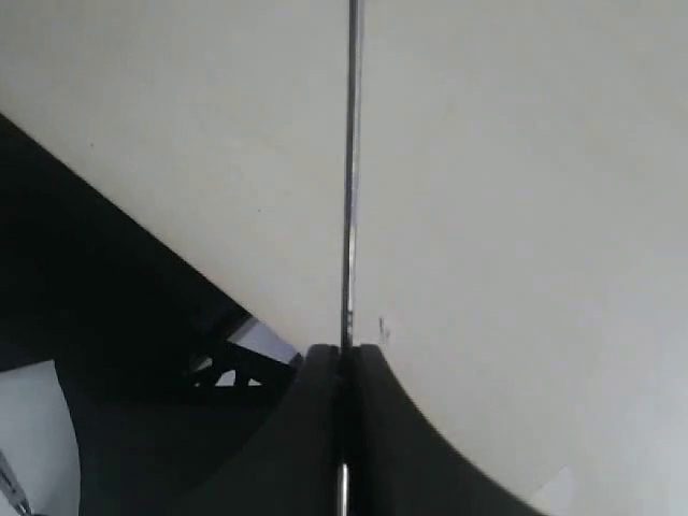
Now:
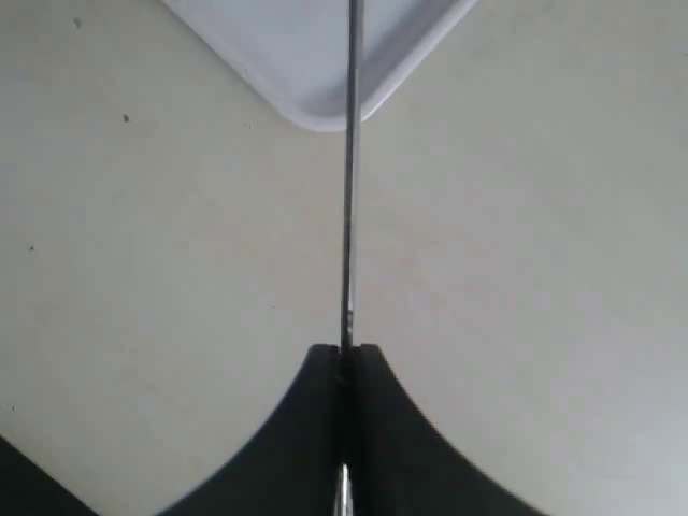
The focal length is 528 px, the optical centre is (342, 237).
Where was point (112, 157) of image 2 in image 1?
out of view
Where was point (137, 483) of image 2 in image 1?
[225, 228]
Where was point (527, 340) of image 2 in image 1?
[658, 36]
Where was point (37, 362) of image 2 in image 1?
[118, 96]
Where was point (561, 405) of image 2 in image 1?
out of view
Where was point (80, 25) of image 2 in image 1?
out of view
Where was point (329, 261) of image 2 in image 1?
out of view
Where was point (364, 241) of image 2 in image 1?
out of view
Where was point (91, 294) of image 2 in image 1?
[170, 13]
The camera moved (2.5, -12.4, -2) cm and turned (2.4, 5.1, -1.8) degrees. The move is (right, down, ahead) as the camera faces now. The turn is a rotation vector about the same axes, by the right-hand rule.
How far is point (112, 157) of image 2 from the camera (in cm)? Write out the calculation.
In image 1: out of view, so can't triangulate
Depth ~ 25.4 cm
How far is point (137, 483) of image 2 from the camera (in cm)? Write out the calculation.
In image 1: (225, 228)
Lens distortion: small
With the camera's turn undone = (225, 228) rotated by (-2.4, -5.1, 1.8) degrees = (175, 246)
Parallax in y = 246 - 483 = -237 px
Pixels from centre = 246 - 237 = 9 px
Depth = (focal length * move down - pixels from centre * move ahead) / parallax = (528 * (-12.4) - 9 * (-2)) / (-237) = (-6547.2 - (-18)) / (-237) = -6529.2 / (-237) = 27.5 cm
